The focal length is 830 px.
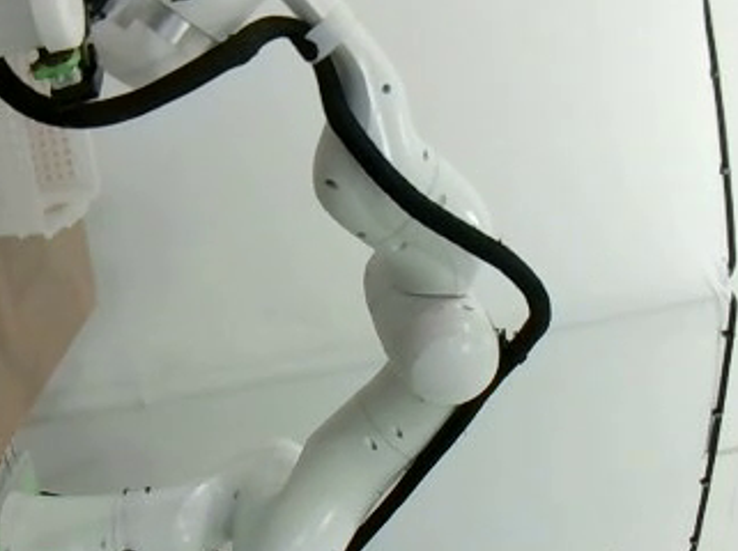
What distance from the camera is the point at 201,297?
188.6 centimetres

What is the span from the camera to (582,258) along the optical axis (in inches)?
72.79

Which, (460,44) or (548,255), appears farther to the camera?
(548,255)

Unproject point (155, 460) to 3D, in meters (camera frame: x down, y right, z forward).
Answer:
(0.468, -0.543, 2.034)

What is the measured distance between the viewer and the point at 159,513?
0.991 meters

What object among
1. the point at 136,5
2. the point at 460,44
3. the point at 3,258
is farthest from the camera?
the point at 460,44

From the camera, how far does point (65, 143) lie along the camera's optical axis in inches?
31.44

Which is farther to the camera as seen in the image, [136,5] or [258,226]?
[258,226]

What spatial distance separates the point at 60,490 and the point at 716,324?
1.707 meters

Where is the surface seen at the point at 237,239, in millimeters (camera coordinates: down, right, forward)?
(-81, -291, 1841)

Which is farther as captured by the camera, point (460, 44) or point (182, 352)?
point (182, 352)

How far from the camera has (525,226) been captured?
5.970 ft

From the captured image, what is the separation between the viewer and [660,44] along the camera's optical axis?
1.680 metres

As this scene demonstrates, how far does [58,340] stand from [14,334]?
0.436ft

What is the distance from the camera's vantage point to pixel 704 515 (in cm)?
202.8

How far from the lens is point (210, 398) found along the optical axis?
1990mm

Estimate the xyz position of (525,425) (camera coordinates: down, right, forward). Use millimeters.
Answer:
(360, 380, 1968)

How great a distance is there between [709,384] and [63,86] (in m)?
1.889

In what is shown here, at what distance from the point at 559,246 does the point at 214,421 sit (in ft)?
3.056

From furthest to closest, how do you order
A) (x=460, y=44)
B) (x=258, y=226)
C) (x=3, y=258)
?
1. (x=258, y=226)
2. (x=460, y=44)
3. (x=3, y=258)

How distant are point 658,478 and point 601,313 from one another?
532 millimetres

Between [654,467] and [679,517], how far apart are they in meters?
0.206

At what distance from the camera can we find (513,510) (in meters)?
2.057
